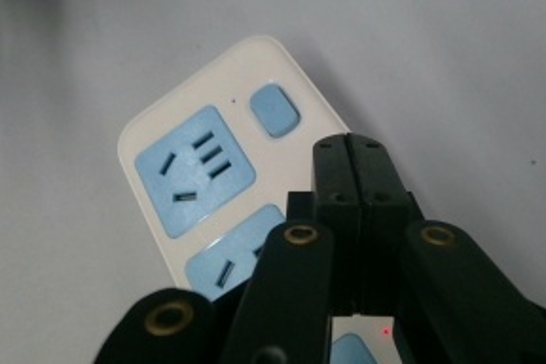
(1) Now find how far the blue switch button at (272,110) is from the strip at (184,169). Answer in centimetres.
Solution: ~3.5 centimetres.
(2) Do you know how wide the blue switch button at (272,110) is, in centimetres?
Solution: ~1.2 centimetres.
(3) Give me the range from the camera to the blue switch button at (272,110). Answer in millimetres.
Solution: ~134 millimetres.
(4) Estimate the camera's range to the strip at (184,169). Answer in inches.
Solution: ~5.3 inches.
